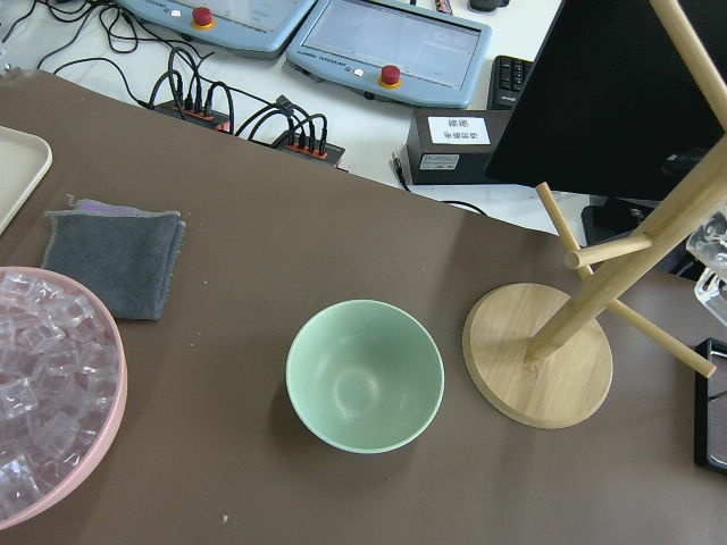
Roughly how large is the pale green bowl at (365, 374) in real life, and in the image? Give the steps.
Real size ≈ 13.3 cm
Edge pixels: (286, 376), (443, 376)
Apparent size = 443 - 286 = 157 px
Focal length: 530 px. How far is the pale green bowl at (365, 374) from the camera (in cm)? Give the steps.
Depth = focal length × real size / apparent size = 530 × 13.3 / 157 = 44.9 cm
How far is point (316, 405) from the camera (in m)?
0.46
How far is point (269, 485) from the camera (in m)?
0.45
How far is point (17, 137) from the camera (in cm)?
59.1
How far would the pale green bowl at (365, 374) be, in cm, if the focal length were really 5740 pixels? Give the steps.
Depth = focal length × real size / apparent size = 5740 × 13.3 / 157 = 486.3 cm
